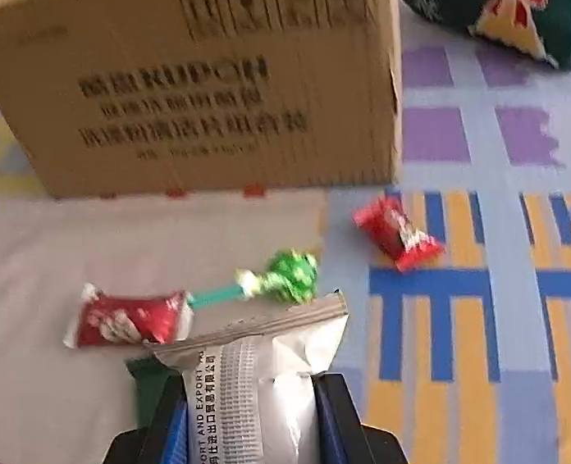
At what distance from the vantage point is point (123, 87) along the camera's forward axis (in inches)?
9.77

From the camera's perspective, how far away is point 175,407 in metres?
0.097

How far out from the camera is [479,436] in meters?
0.187

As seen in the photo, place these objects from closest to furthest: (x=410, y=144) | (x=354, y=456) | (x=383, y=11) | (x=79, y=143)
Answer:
1. (x=354, y=456)
2. (x=383, y=11)
3. (x=79, y=143)
4. (x=410, y=144)

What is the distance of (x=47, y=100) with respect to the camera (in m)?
0.258

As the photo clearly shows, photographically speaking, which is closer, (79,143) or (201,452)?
(201,452)

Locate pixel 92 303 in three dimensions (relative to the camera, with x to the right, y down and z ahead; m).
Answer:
(-0.098, 0.036, 0.242)

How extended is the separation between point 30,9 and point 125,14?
2.06 inches

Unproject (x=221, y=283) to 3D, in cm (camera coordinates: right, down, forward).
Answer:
(-3.3, 2.7, 26.1)

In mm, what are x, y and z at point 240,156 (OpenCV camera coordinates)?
(-25, -43, 282)

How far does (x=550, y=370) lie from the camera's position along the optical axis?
0.200 m

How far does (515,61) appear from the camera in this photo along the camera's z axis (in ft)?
1.203

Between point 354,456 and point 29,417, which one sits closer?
point 354,456

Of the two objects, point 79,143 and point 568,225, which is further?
point 79,143

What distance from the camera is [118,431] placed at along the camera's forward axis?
0.690 feet

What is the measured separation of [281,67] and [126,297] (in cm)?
14.5

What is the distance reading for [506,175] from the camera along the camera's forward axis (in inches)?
11.18

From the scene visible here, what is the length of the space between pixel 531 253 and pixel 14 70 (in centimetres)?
29.7

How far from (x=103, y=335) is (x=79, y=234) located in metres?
0.095

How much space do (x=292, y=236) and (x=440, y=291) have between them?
3.35 inches

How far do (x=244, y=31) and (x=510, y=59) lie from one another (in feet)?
0.849

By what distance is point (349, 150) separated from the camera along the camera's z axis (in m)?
0.270

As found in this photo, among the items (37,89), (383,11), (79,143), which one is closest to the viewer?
(383,11)
